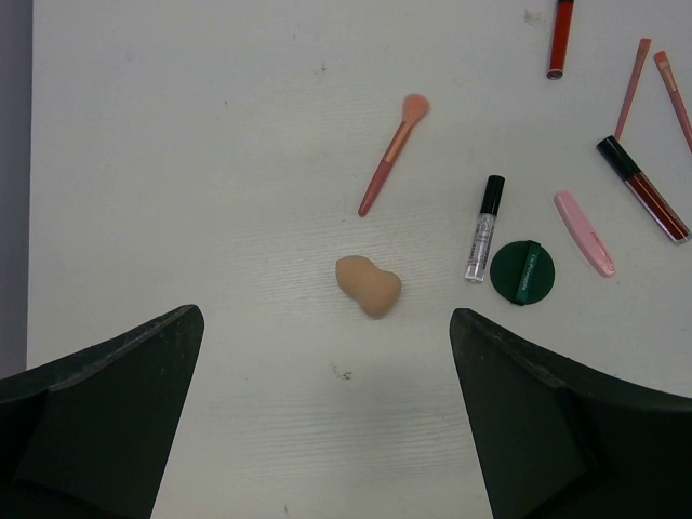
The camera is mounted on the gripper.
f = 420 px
Input: What's the camera's distance to pixel (31, 252)?
A) 22.3 cm B) 38.7 cm C) 67.4 cm D) 117.2 cm
Output: B
Input: Checking: how far is pixel (443, 453) from my camera right now?
A) 6.8 cm B) 11.5 cm C) 19.5 cm D) 33.2 cm
Output: D
Input: distance camera pixel (31, 276)
A) 23.2 cm B) 14.0 cm C) 38.4 cm
Output: C
